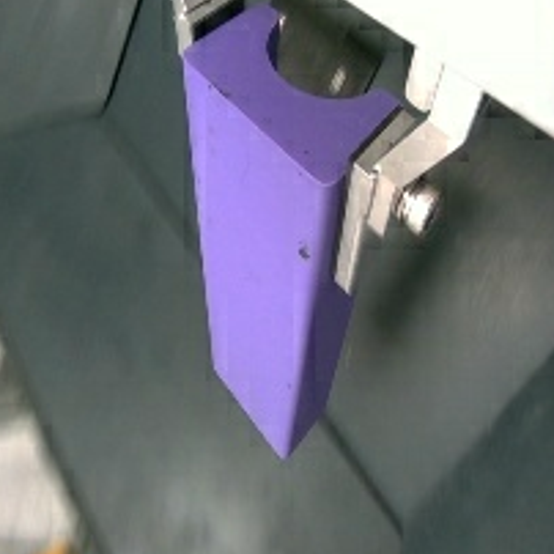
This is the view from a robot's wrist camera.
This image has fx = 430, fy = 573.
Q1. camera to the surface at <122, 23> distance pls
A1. 50.0 cm from the camera.

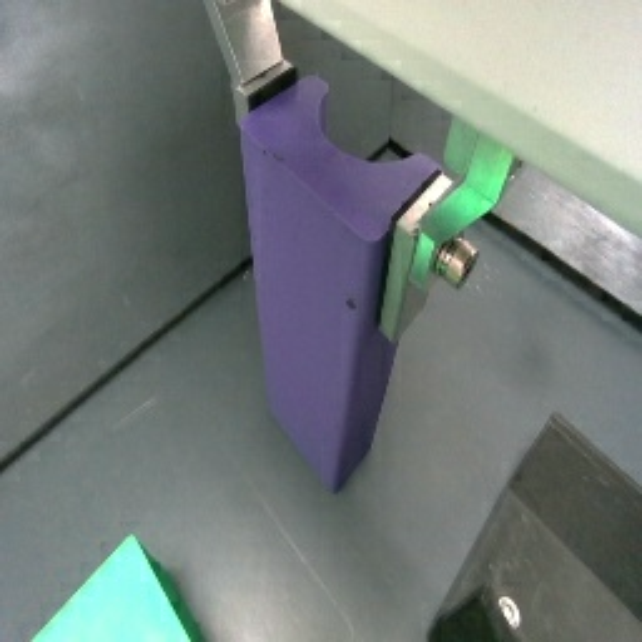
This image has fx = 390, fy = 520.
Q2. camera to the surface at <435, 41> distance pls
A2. 6.9 cm from the camera.

